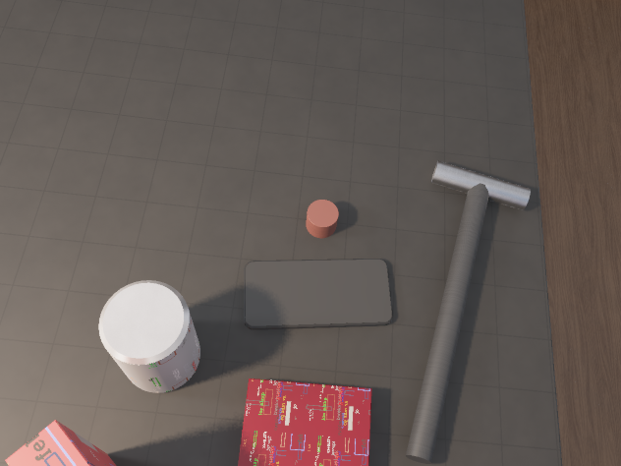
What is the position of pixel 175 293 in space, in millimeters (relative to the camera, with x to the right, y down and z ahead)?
(-116, 52, 565)

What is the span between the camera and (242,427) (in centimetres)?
62.5

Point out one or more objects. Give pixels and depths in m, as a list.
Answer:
- cylinder (321, 218): 0.698 m
- hammer (455, 295): 0.669 m
- can (150, 335): 0.547 m

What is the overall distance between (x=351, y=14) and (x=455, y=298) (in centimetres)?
42.6

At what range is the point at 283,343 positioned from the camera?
66.3cm

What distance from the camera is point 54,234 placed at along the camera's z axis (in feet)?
2.305

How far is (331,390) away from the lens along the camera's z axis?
2.031 feet

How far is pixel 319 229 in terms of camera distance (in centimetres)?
69.9

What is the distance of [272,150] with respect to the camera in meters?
0.765

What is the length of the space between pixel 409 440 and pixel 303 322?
15.4 centimetres

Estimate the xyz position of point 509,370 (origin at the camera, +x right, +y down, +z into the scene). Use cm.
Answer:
(20.5, 14.1, 66.3)

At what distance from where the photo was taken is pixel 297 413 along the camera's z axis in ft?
1.995

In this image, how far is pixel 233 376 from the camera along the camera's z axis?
646 millimetres

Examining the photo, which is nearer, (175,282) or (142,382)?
(142,382)

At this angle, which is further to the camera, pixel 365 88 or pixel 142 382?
pixel 365 88

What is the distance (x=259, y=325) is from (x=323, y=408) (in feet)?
0.351

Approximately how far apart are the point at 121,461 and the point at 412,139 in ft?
1.551
